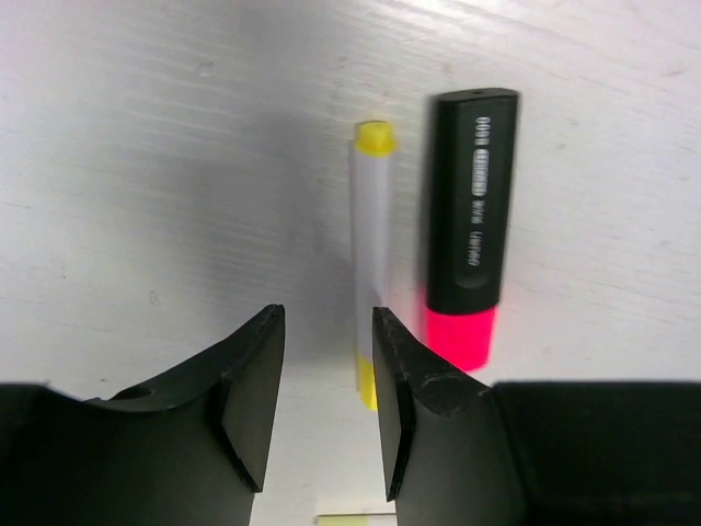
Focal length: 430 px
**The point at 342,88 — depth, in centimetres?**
around 12.1 centimetres

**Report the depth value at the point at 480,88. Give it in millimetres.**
around 124 millimetres

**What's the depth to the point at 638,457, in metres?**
around 0.030 metres

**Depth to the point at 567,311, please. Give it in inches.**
around 7.1 inches

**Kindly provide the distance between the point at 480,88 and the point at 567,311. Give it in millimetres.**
around 105 millimetres

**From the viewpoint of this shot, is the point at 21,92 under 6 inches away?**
yep

